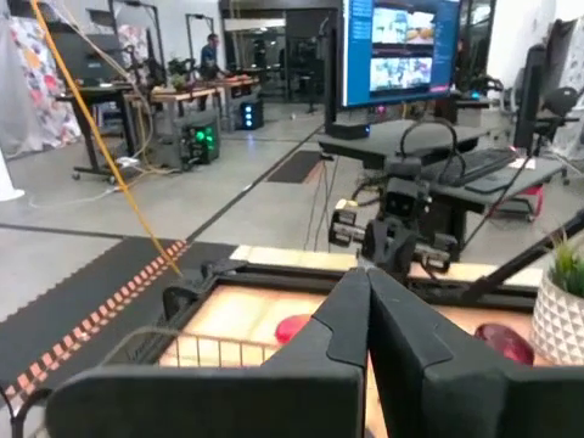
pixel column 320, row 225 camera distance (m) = 3.15
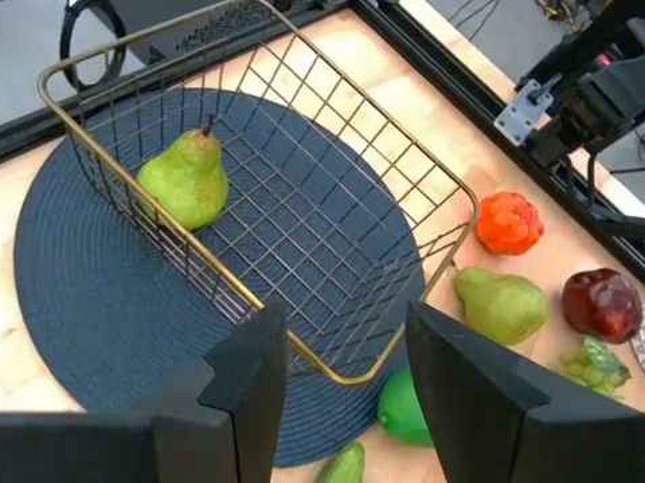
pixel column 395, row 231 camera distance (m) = 0.49
